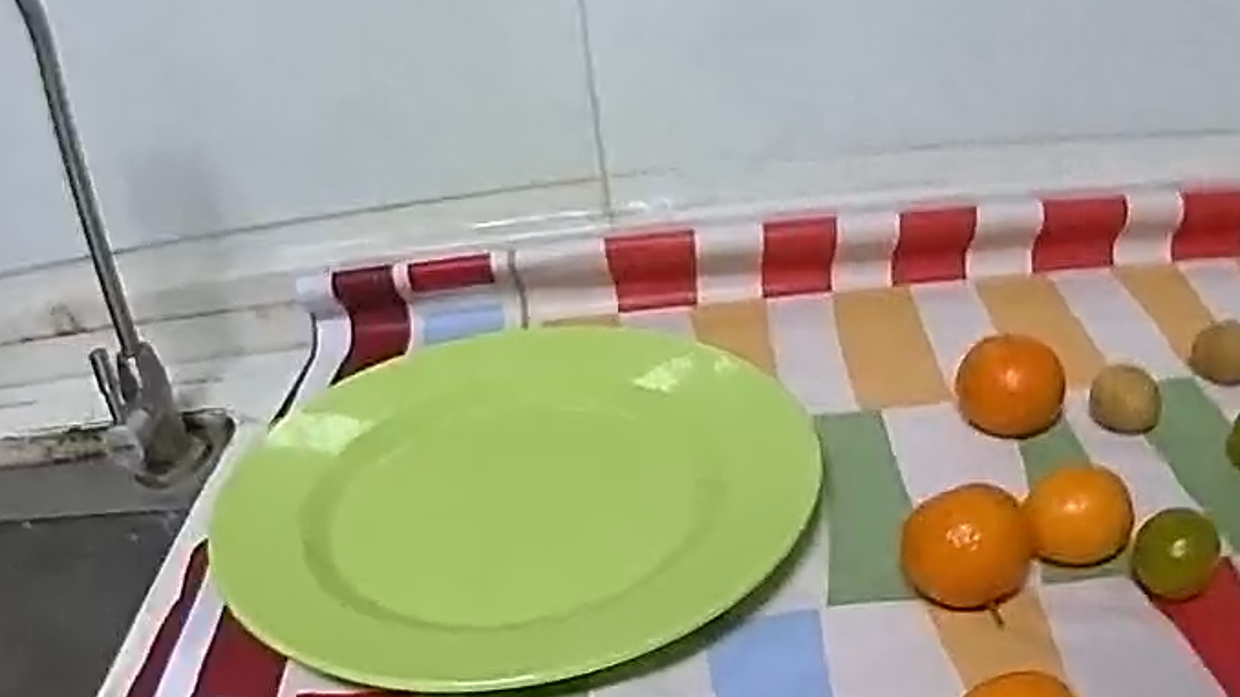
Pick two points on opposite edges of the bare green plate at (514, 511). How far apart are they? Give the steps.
Real size ≈ 21.6 cm
Opposite edges: (210, 568), (822, 450)
Size in pixels = √((822 − 210)² + (568 − 450)²) = 623 px
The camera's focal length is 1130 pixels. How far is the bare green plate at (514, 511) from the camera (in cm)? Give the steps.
Distance from the camera = focal length × real size / size in pixels = 1130 × 21.6 / 623 = 39.2 cm
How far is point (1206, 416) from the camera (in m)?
0.424
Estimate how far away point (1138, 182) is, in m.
0.533
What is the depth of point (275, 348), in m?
0.538
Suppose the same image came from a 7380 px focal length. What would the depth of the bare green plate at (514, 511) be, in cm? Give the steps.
Distance from the camera = focal length × real size / size in pixels = 7380 × 21.6 / 623 = 255.9 cm
